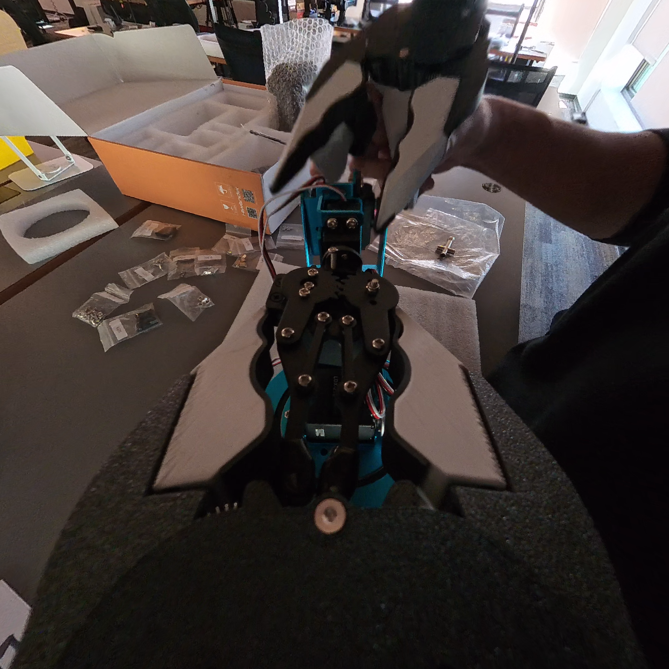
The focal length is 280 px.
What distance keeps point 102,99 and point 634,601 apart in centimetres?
95.5

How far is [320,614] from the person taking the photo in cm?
4.1

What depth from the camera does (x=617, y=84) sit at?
358.0 centimetres

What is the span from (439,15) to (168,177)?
385mm

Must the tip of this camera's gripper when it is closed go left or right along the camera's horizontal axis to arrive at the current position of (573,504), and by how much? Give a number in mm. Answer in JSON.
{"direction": "right", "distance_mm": 49}

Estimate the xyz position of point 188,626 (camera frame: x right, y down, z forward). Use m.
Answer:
(-0.021, 0.041, 0.040)

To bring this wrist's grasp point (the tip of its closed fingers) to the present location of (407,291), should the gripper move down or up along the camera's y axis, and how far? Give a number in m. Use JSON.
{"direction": "up", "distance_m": 0.042}

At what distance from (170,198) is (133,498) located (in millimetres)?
504

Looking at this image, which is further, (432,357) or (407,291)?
(407,291)

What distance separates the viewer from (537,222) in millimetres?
2402

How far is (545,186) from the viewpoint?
27.2 cm

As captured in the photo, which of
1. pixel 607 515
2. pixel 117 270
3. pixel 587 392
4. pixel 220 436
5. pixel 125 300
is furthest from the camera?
pixel 117 270

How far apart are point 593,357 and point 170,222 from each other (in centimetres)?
53.0

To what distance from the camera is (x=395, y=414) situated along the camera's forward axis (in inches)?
3.01

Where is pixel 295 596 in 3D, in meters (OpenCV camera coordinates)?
(-0.006, 0.039, 0.042)

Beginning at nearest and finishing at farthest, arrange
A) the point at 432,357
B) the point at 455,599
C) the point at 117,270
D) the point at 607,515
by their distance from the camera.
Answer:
the point at 455,599 < the point at 432,357 < the point at 607,515 < the point at 117,270

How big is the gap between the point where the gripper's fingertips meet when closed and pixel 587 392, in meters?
0.155

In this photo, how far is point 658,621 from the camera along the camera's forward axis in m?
0.131

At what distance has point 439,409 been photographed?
7.8cm

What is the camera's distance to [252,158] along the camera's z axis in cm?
45.8

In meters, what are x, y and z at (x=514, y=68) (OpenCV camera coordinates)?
(0.992, -1.466, 1.545)

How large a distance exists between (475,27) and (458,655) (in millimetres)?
269

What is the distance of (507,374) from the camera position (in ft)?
0.914

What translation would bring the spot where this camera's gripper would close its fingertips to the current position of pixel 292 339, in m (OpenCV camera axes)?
(-0.016, 0.016, -0.046)

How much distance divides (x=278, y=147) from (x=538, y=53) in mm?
3913

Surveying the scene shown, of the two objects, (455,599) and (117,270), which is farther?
(117,270)

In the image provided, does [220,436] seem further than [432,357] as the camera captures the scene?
No
